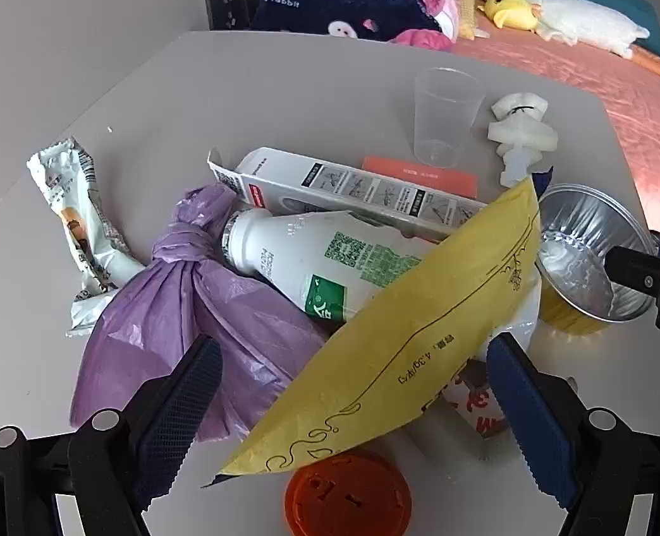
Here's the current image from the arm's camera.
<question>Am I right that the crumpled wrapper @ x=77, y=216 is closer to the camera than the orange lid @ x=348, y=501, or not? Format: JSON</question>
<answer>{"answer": false}</answer>
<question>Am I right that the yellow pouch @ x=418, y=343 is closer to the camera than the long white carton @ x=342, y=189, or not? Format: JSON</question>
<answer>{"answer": true}</answer>
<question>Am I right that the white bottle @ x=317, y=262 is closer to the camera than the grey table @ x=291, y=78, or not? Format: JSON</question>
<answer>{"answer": true}</answer>
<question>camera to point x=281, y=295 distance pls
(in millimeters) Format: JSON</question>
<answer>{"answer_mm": 172}</answer>
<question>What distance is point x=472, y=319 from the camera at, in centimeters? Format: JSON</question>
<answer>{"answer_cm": 11.4}</answer>
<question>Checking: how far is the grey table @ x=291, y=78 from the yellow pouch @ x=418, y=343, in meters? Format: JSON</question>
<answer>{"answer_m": 0.284}</answer>
